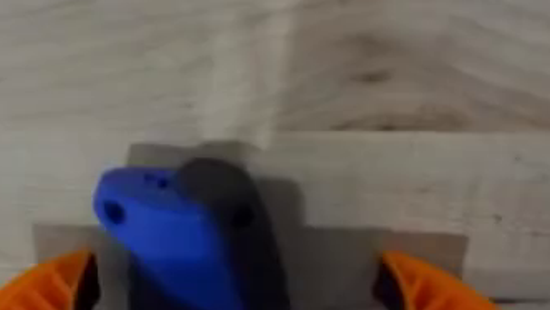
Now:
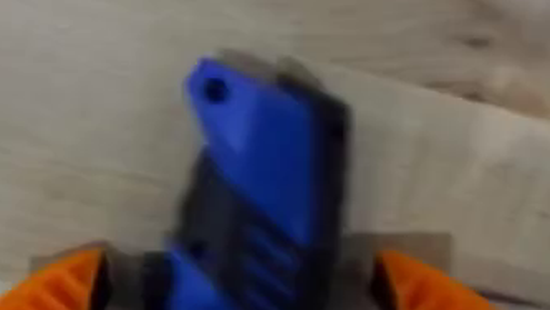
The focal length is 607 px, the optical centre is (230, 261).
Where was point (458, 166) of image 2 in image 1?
[391, 194]
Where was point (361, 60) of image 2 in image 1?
[265, 122]
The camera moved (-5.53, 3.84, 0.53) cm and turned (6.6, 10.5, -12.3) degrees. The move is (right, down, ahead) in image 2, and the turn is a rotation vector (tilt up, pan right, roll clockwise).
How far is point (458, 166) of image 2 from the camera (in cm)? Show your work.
Match in image 1: (391, 194)
Lens distortion: small
Without the rotation = (391, 194) rotated by (-6.6, -10.5, 12.3) degrees = (279, 288)
Disparity in x = 279 - 458 = -179 px
Pixels from centre = 279 - 230 = 49 px
Depth = (focal length * move right - pixels from centre * move ahead) / disparity = (607 * (-5.53) - 49 * 0.53) / (-179) = (-3356.71 - 25.97) / (-179) = -3382.68 / (-179) = 18.9 cm
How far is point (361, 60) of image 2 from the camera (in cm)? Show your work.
Match in image 1: (265, 122)
Lens distortion: small
Without the rotation = (265, 122) rotated by (-6.6, -10.5, 12.3) degrees = (175, 192)
Disparity in x = 175 - 361 = -186 px
Pixels from centre = 175 - 230 = -55 px
Depth = (focal length * move right - pixels from centre * move ahead) / disparity = (607 * (-5.53) - (-55) * 0.53) / (-186) = (-3356.71 - (-29.15)) / (-186) = -3327.56 / (-186) = 17.9 cm
